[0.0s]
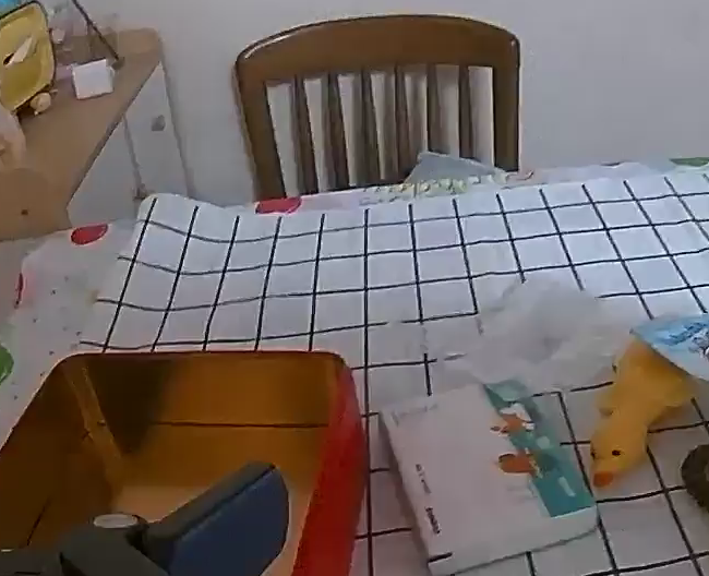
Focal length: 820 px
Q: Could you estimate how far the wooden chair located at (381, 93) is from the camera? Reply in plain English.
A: The depth is 1.30m.
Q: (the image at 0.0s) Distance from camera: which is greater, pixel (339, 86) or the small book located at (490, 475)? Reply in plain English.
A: Pixel (339, 86) is further away.
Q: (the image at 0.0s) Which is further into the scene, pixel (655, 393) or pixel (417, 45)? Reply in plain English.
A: Pixel (417, 45), by depth.
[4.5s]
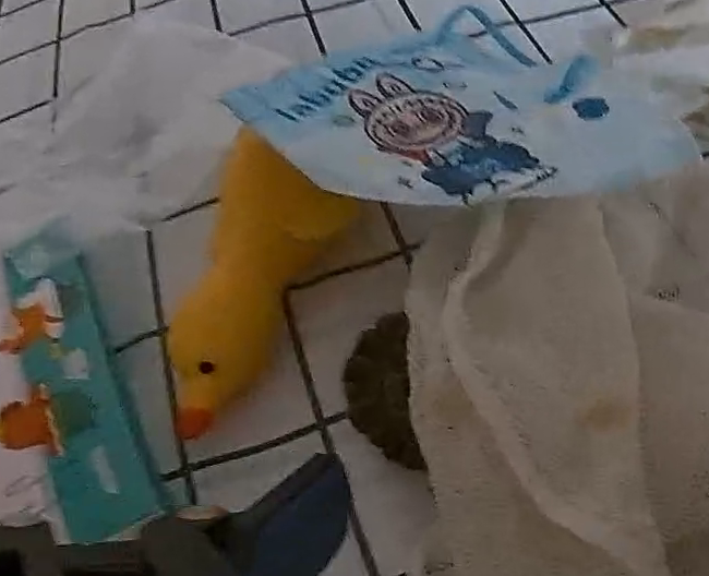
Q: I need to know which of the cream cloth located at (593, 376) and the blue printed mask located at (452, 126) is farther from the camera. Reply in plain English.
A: The more distant is the blue printed mask.
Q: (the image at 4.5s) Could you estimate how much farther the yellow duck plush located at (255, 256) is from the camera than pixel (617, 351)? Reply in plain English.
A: Approximately 0.06m.
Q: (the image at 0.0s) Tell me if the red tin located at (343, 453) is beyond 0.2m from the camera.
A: Yes
